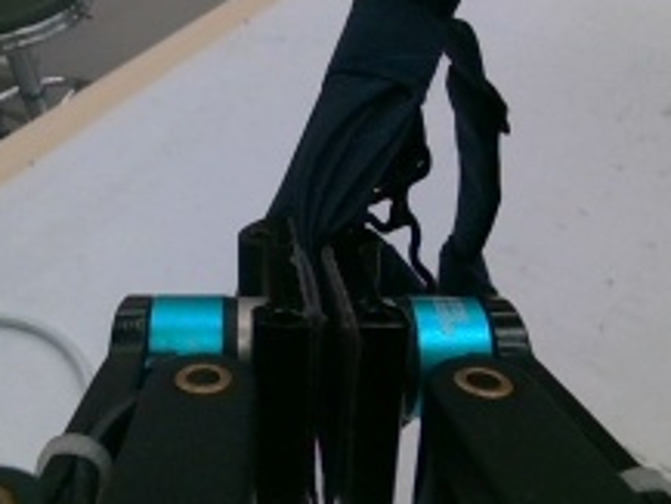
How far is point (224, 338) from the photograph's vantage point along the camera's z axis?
0.281ft

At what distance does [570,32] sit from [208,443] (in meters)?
0.465

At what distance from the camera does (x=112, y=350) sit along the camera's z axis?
85 mm

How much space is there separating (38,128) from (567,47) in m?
0.358

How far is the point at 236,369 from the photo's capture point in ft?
0.242

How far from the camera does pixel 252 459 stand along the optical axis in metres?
0.061

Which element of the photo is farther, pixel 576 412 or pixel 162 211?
pixel 162 211

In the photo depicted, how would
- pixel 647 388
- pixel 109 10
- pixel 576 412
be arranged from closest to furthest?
1. pixel 576 412
2. pixel 647 388
3. pixel 109 10

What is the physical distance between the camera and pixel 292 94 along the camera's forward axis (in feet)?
1.404

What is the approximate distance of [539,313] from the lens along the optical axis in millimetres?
300

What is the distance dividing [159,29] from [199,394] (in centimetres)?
205.8

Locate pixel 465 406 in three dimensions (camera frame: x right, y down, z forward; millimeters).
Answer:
(13, 16, 70)

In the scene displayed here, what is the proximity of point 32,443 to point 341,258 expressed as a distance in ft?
0.687

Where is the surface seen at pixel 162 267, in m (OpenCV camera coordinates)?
(-0.086, 0.008, 0.324)

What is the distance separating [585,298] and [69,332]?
0.752ft

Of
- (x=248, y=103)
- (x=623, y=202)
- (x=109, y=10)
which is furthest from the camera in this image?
(x=109, y=10)

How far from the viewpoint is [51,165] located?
0.385 metres

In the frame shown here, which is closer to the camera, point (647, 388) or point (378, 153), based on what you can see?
point (378, 153)

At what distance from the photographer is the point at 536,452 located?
0.064 m

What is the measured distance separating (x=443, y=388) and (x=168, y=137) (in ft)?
1.171

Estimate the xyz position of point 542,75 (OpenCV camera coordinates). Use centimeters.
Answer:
(12.4, -10.8, 42.9)

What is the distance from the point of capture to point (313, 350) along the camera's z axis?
0.276 ft
